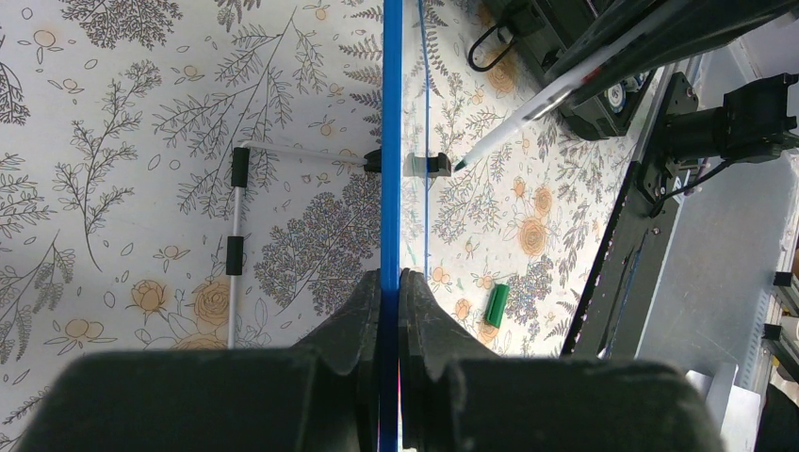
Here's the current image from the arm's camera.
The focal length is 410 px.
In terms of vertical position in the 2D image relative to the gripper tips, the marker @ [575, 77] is further up.
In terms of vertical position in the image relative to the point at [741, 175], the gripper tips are further down.
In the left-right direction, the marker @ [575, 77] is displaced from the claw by 3.0 inches right.
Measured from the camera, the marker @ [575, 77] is 6.9 inches away.
